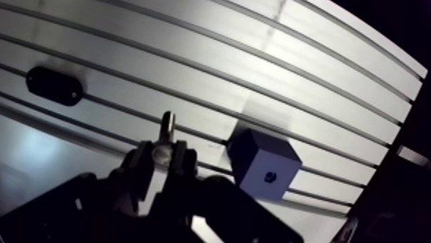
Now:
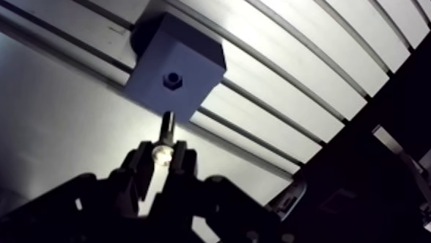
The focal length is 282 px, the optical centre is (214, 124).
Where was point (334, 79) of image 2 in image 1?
[363, 142]
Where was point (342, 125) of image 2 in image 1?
[374, 170]
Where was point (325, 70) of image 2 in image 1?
[356, 138]
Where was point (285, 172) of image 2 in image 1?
[340, 213]
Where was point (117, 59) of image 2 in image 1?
[215, 165]
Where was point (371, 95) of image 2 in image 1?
[391, 143]
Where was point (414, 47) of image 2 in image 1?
[413, 99]
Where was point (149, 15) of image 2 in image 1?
[236, 132]
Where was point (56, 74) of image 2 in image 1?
hidden
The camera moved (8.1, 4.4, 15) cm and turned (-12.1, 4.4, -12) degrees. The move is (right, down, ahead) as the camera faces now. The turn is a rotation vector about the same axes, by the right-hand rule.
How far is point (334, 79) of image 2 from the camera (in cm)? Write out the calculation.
Same point in image 1: (363, 142)
Lens distortion: too large to triangulate
Depth: about 34.4 cm
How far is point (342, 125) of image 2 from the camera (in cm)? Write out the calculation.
Same point in image 1: (374, 170)
Lens distortion: too large to triangulate
Depth: about 39.0 cm
